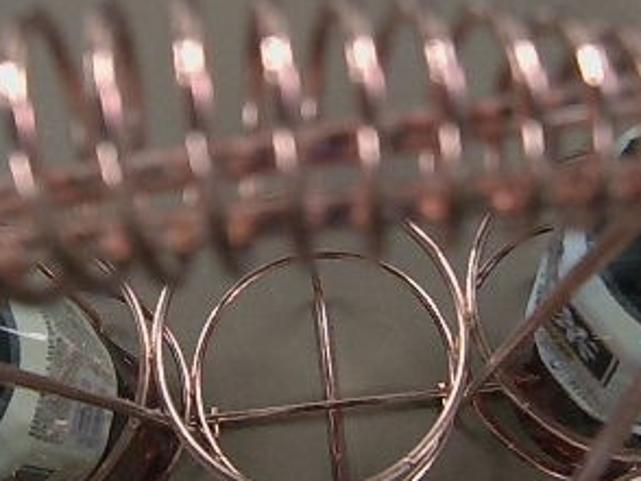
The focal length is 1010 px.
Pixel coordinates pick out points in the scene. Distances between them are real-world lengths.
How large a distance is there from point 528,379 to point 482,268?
0.08 meters

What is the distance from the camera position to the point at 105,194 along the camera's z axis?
84mm

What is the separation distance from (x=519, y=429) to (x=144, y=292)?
0.500 ft

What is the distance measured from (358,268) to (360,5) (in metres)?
0.12

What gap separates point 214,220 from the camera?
0.273ft

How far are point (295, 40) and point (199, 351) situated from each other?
0.15 m

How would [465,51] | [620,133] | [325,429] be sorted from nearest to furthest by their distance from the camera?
[620,133]
[325,429]
[465,51]

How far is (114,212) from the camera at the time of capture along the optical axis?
8.3 centimetres

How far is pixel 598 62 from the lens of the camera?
0.08 meters

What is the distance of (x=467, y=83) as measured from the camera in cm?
42.0

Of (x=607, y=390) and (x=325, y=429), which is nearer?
(x=607, y=390)

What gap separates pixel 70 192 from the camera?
0.08 metres

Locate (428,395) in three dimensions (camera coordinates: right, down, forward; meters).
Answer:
(0.040, 0.057, 0.379)

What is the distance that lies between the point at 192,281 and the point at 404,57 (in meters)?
0.13

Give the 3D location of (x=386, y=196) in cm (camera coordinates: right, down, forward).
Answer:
(0.6, -0.4, 8.5)

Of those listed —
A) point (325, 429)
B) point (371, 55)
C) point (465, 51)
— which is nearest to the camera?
point (371, 55)

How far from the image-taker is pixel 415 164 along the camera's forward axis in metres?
0.09

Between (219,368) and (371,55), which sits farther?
(219,368)

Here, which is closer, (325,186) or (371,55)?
(325,186)

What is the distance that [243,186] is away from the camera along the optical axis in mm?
84

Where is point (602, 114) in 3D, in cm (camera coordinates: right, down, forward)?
(2.3, -1.0, 8.2)

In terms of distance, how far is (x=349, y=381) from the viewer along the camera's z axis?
1.272 feet
